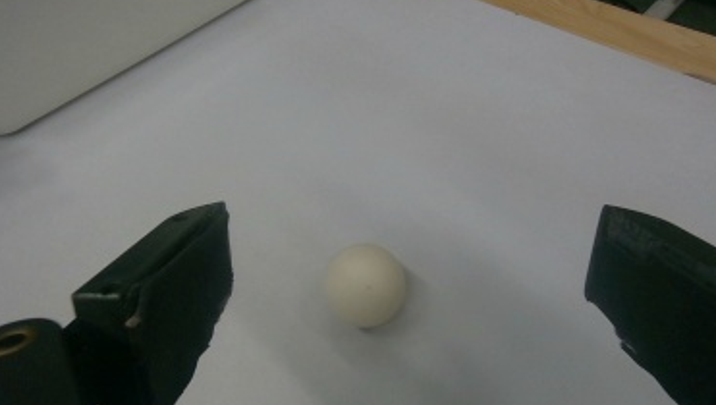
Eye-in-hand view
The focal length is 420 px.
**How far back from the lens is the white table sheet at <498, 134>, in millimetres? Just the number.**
285

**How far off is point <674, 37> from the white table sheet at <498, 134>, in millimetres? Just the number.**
227

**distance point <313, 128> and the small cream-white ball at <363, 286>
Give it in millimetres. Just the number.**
148

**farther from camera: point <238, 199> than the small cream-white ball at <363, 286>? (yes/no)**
Yes.

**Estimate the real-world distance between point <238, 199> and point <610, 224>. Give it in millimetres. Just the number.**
224

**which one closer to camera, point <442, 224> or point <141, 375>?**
point <141, 375>

